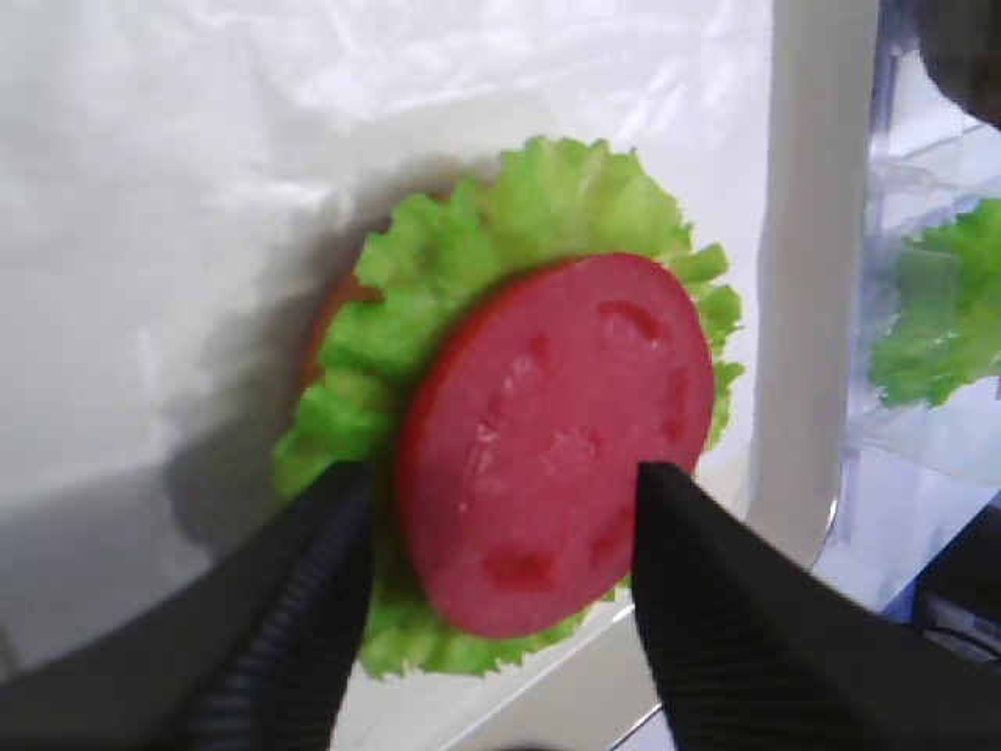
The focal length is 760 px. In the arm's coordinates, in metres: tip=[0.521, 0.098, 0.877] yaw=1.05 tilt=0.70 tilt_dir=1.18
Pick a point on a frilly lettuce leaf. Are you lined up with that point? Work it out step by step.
Frilly lettuce leaf: at (424, 266)
Where the gripper would land if lowered vertically: (435, 473)
Gap right in the picture ≈ 0.005 m
Gap up in the picture ≈ 0.036 m
Picture right, in the arm's axes = (cos(yaw), sin(yaw)) = (cos(1.05), sin(1.05)) = (0.498, 0.867)
Picture up, in the arm's axes = (-sin(yaw), cos(yaw)) = (-0.867, 0.498)
Move = gap right × picture right + gap up × picture up = 0.005 × (0.498, 0.867) + 0.036 × (-0.867, 0.498) = (-0.029, 0.022) m
Goal = tip + move = (0.521, 0.098) + (-0.029, 0.022) = (0.492, 0.120) m
Distance to move = √((-0.029)² + 0.022²) = 0.036 m
Lined up (within 0.02 m)? 0.036 ≥ 0.02, so no
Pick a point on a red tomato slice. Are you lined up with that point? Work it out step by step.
Red tomato slice: at (548, 440)
Where the gripper would land if lowered vertically: (435, 473)
Gap right in the picture ≈ 0.026 m
Gap up in the picture ≈ 0.000 m
Picture right, in the arm's axes = (cos(yaw), sin(yaw)) = (cos(1.05), sin(1.05)) = (0.498, 0.867)
Picture up, in the arm's axes = (-sin(yaw), cos(yaw)) = (-0.867, 0.498)
Move = gap right × picture right + gap up × picture up = 0.026 × (0.498, 0.867) + 0.000 × (-0.867, 0.498) = (0.013, 0.023) m
Goal = tip + move = (0.521, 0.098) + (0.013, 0.023) = (0.534, 0.121) m
Distance to move = √(0.013² + 0.023²) = 0.026 m
Lined up (within 0.02 m)? 0.026 ≥ 0.02, so no
